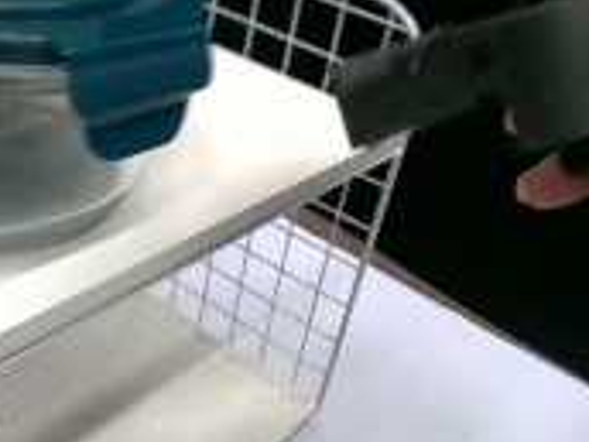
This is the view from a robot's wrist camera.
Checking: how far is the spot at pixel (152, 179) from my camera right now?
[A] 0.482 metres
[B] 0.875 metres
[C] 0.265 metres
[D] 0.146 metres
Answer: [C] 0.265 metres
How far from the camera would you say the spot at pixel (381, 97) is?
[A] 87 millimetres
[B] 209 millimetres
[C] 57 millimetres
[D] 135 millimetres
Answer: [B] 209 millimetres
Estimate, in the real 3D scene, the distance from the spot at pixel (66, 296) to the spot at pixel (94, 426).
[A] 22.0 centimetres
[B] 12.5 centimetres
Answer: [A] 22.0 centimetres
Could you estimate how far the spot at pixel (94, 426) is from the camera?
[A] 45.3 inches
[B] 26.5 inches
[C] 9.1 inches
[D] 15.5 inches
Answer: [D] 15.5 inches
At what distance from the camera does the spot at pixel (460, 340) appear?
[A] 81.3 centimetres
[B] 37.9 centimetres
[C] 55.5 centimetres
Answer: [C] 55.5 centimetres
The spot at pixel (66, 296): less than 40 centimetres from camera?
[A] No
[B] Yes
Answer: [B] Yes
